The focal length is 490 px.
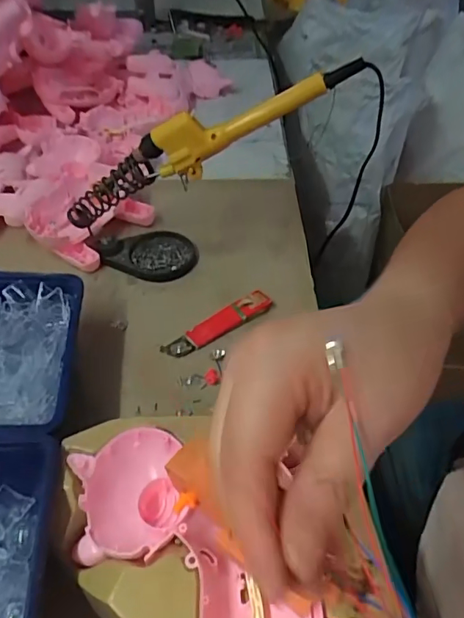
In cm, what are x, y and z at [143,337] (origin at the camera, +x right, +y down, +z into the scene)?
(-7.6, 2.4, 42.3)

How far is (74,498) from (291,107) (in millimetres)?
323

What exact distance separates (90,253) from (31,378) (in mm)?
163

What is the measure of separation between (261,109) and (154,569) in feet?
1.08

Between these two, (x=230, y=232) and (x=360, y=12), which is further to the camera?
(x=360, y=12)

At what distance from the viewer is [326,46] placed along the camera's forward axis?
984 mm

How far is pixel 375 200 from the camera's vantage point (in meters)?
0.92

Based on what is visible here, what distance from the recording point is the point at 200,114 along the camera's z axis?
0.76 m

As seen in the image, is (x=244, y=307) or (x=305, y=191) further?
(x=305, y=191)

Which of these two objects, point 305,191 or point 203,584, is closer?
point 203,584

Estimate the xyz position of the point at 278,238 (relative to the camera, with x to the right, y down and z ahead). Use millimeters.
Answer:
(49, -74, 516)

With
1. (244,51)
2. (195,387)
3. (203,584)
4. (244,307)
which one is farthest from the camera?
(244,51)

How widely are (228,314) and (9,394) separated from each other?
0.18 meters

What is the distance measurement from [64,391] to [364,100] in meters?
0.65

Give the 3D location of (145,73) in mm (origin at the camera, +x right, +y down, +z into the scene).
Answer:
(-114, -312, 649)

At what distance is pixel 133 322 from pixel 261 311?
113mm

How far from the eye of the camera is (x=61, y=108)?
0.60 metres

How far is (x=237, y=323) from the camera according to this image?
0.43 metres

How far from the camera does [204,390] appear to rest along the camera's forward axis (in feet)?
1.25

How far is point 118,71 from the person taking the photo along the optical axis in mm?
675

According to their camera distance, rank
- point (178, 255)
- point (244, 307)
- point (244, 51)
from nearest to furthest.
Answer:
point (244, 307), point (178, 255), point (244, 51)

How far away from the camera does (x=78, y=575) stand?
0.27 meters

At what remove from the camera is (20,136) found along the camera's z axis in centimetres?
58.2
